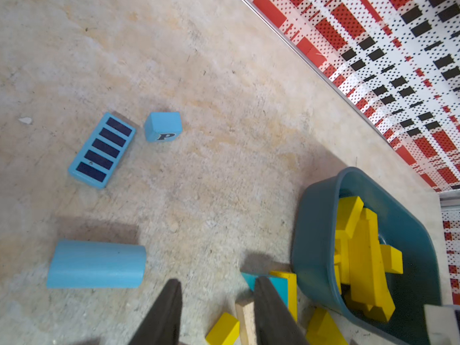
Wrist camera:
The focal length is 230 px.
Is the blue cube left or right of the robot hand?
left
Is the blue cylinder left or right of the robot hand?
left
How far left or right should I steer the arm to line up with the small yellow block?
0.5 cm right
How far is the blue cylinder from me, looking through this camera?
15.6 cm
